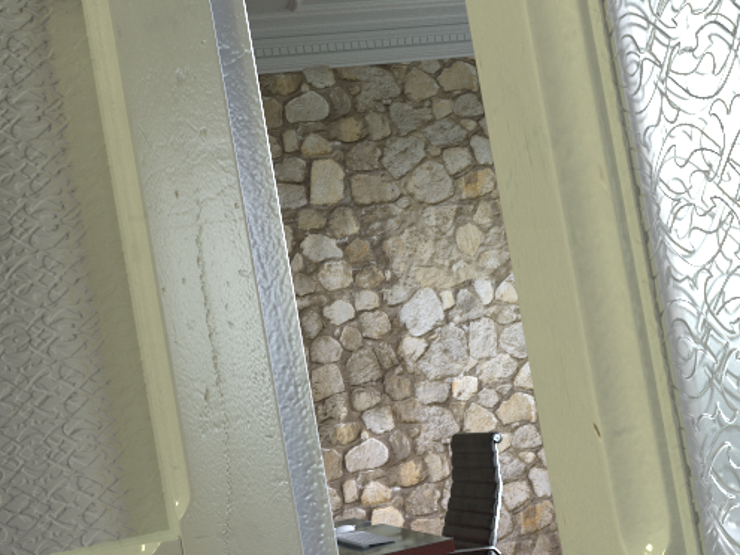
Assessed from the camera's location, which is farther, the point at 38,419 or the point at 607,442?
the point at 38,419

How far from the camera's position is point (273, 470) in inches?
35.1

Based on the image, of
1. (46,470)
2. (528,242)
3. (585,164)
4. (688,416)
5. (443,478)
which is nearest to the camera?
(688,416)

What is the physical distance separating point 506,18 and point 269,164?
573 millimetres

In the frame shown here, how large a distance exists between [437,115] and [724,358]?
6291 millimetres

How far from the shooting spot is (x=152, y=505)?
89 centimetres

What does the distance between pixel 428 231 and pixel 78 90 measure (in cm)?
557

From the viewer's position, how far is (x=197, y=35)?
91 centimetres

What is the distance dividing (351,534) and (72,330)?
3.86 m

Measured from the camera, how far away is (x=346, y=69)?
6445mm

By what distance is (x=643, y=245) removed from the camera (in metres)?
0.34

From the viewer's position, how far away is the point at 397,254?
639 centimetres

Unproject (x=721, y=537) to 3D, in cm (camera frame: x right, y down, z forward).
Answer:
(9, 6, 32)

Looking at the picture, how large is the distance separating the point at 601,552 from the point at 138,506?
0.58 m

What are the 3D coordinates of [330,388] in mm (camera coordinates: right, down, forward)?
(-182, 522, 6242)

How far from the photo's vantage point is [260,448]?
891 mm

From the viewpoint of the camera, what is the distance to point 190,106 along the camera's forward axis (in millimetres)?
907

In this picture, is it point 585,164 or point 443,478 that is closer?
point 585,164

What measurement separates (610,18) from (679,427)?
0.35 feet

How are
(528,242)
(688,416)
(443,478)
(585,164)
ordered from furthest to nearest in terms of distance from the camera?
(443,478) > (528,242) > (585,164) > (688,416)

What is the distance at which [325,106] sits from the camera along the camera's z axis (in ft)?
21.0

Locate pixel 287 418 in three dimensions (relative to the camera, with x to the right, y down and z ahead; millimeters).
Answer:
(-56, 96, 911)
